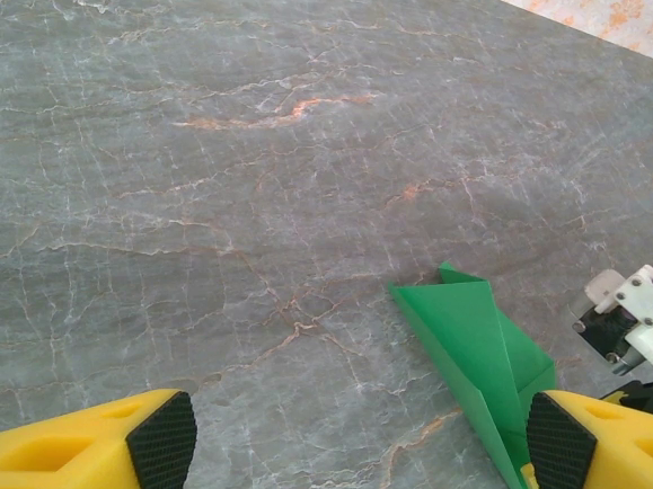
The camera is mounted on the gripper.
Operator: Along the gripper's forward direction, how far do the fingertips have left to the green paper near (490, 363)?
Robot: The green paper near (490, 363) lies ahead of the gripper tips, along the gripper axis, by 0.137 metres.
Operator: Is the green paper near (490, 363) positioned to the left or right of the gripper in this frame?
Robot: Horizontally, the green paper near (490, 363) is offset from the gripper to the right.
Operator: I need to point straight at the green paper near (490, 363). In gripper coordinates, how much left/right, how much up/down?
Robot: To center the green paper near (490, 363) on the tool axis, the gripper moves 0.076 metres to the right and 0.104 metres down.
